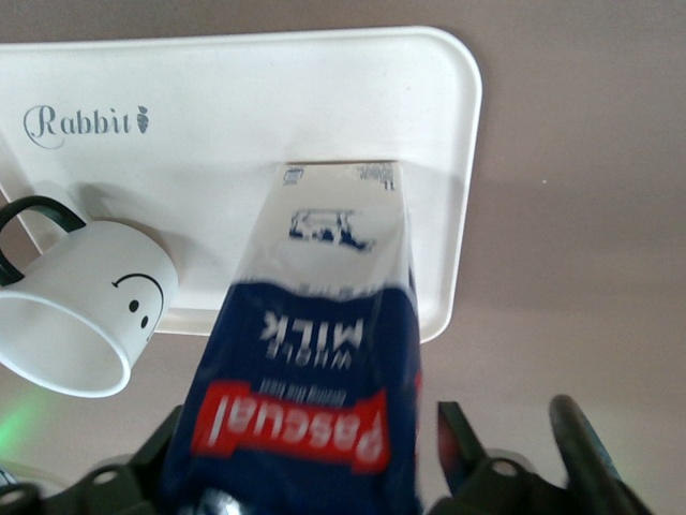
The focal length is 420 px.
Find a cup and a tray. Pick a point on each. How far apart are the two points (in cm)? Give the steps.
Cup: at (81, 311), depth ≈ 22.9 cm
Tray: at (163, 136), depth ≈ 25.1 cm
Offset across the image ≈ 11.0 cm
Depth offset = 25.1 - 22.9 = 2.2 cm
Total distance = √(offset across the image² + depth offset²) = √(11.0² + 2.2²) = 11.2 cm
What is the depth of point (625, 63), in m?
0.202
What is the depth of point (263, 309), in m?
0.149
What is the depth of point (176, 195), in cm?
27.6
